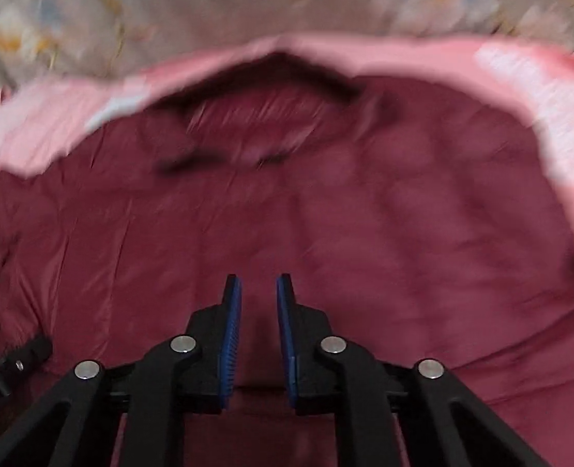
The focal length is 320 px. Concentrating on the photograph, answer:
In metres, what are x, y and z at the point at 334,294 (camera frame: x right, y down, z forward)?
(0.027, 0.034, 0.175)

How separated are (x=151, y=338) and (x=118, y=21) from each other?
1.503 feet

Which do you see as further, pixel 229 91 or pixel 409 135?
pixel 229 91

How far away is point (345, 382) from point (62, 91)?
24.27 inches

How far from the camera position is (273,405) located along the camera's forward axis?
140 mm

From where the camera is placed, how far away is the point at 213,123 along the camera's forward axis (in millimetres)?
307

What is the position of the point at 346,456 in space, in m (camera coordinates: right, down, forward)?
(0.013, 0.045, 0.051)

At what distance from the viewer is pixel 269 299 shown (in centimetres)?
18.2

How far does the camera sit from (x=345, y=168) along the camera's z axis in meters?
0.220

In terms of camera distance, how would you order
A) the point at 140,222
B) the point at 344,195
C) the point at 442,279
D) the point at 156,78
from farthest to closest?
the point at 156,78
the point at 140,222
the point at 344,195
the point at 442,279

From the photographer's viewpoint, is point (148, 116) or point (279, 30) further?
point (279, 30)

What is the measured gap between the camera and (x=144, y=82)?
44.3 centimetres

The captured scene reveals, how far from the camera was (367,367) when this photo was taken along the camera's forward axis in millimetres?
71

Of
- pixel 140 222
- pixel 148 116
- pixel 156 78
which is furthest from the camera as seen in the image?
pixel 156 78

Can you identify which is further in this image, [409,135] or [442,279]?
[409,135]

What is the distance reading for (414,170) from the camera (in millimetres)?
214

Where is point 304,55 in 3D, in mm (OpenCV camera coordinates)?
(19, -165, 263)

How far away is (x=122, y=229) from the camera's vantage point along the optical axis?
0.234 meters

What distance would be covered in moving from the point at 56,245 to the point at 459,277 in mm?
315

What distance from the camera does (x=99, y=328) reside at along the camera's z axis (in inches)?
6.91

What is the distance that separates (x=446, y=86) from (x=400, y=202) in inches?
5.68

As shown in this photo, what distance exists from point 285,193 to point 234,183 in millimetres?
47

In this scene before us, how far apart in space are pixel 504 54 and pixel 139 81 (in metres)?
0.587
